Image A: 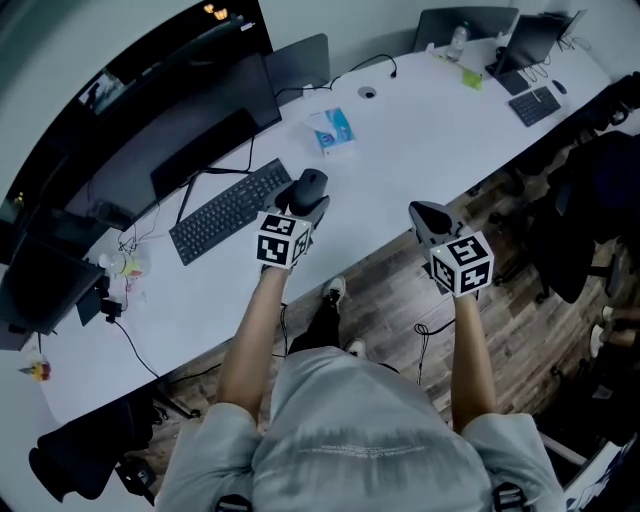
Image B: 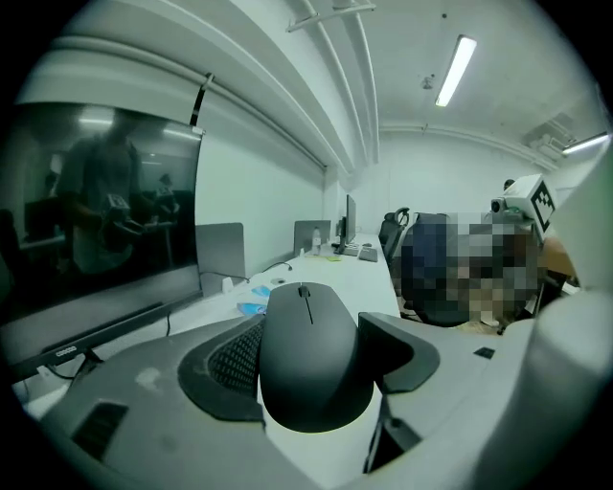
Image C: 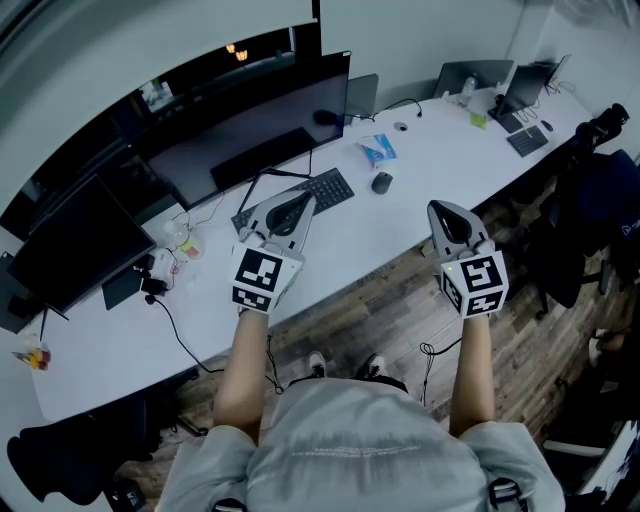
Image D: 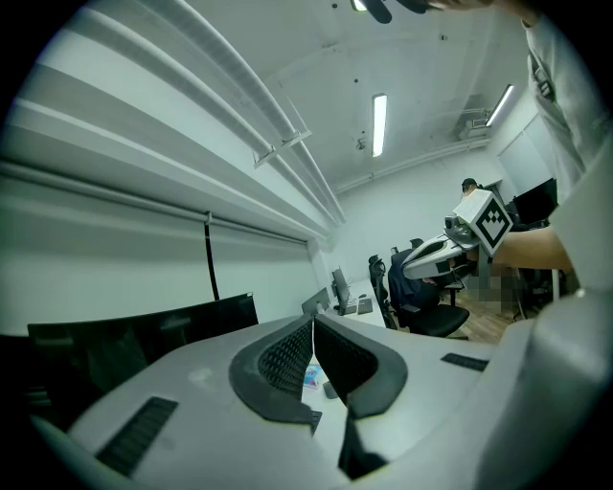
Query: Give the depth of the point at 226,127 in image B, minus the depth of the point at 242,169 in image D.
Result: -0.282 m
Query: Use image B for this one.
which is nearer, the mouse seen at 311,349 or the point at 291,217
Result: the mouse seen at 311,349
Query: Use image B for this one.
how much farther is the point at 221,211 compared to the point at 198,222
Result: 0.105 m
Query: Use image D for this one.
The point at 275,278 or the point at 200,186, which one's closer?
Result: the point at 200,186
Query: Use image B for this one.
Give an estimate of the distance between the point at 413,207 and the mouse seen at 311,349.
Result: 3.046 m
